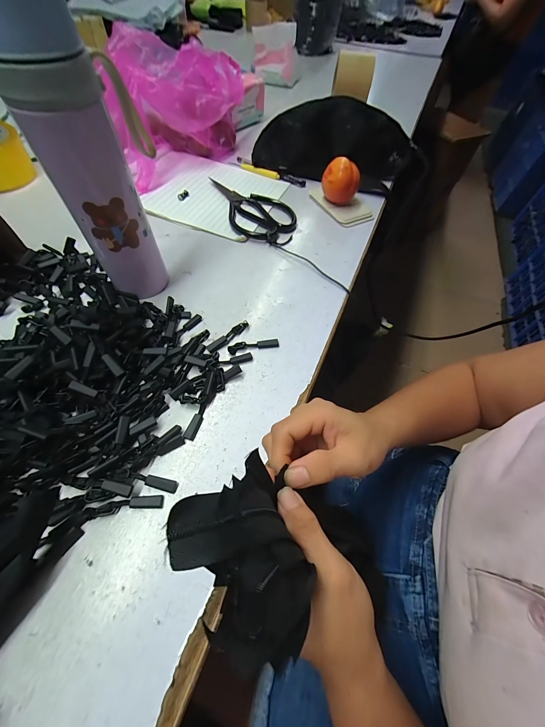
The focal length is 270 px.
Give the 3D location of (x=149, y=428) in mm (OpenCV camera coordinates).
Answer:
(-110, 59, 240)

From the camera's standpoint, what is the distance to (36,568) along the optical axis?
0.19m

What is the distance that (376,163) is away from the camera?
0.51 meters

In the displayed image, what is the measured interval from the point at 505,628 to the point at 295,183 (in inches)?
22.62

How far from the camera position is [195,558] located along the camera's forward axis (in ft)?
0.34

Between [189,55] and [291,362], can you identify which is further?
[189,55]

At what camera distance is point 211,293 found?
0.34 meters

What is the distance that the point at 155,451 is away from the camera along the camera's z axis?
0.23m

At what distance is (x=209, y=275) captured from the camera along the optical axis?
35.5 centimetres

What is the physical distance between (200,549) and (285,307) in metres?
0.27

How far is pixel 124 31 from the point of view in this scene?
14.97 inches

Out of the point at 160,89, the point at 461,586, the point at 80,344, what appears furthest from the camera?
the point at 160,89

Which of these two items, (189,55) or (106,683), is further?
(189,55)

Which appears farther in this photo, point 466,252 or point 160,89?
point 466,252

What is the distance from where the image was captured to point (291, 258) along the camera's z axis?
37.3 cm

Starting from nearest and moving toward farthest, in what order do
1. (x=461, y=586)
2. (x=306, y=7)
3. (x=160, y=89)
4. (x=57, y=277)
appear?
(x=461, y=586), (x=57, y=277), (x=160, y=89), (x=306, y=7)

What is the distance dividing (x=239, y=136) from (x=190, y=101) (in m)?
0.19

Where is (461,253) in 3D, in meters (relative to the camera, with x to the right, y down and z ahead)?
(1.213, -0.703, 1.717)

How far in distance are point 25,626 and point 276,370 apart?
0.850 ft

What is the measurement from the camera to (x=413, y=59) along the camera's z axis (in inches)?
40.62

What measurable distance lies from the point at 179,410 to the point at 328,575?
0.586ft

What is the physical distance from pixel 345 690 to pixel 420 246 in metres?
1.91

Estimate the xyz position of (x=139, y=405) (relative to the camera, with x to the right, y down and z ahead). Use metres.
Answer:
(-0.123, 0.039, 0.248)
